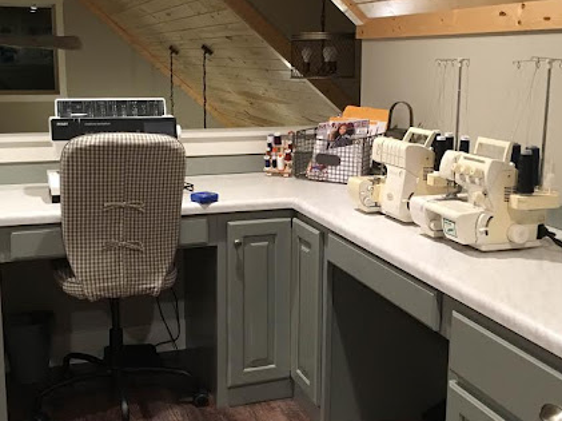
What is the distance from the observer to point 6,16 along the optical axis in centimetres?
709

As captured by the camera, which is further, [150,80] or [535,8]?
[150,80]

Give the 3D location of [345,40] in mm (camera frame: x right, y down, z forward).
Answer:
(319, -844, 3749)

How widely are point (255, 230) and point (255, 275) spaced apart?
0.17 m

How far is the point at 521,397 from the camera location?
1538mm

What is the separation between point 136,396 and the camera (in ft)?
9.73

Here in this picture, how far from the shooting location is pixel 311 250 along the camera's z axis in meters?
2.59

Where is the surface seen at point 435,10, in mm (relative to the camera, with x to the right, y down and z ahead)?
(583, -755, 2840)

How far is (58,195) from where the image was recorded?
2.57 meters

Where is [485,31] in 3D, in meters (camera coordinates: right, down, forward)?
(0.69, -0.61, 2.57)

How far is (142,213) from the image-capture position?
2439 mm

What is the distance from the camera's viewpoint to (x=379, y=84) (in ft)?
11.0

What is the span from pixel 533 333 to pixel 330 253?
1.04 meters

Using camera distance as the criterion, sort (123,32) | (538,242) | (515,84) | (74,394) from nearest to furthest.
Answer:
(538,242), (515,84), (74,394), (123,32)

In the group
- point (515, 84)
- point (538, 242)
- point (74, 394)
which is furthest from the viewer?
point (74, 394)

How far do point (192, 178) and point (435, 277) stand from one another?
1586 millimetres

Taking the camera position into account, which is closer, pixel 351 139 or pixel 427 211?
pixel 427 211

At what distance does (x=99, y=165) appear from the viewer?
2.31 meters

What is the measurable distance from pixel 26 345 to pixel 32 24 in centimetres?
500

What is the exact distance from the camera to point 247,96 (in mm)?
5852

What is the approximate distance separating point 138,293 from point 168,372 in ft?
1.48

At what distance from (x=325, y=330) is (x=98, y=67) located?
17.6 feet

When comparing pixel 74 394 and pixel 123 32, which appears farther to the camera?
pixel 123 32
